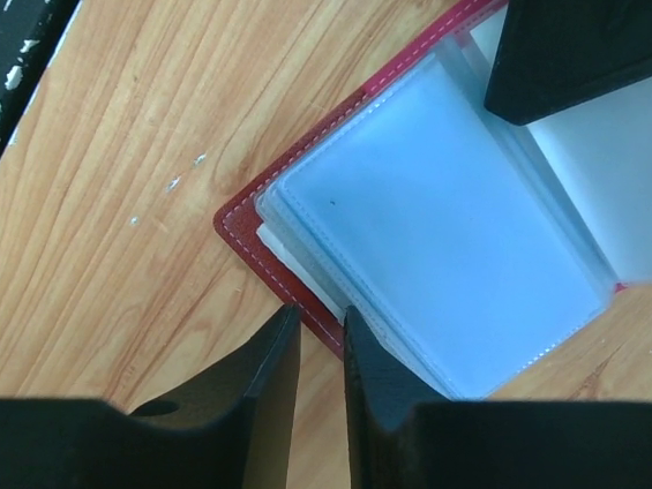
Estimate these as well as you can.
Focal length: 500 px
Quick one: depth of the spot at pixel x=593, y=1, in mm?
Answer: I'd estimate 97 millimeters.
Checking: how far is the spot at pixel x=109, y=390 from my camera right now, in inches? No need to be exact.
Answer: Roughly 7 inches.
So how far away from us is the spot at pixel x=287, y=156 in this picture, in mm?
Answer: 143 millimeters, roughly.
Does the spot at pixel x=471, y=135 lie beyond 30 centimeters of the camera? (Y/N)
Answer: N
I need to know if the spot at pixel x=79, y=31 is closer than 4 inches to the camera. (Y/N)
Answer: N
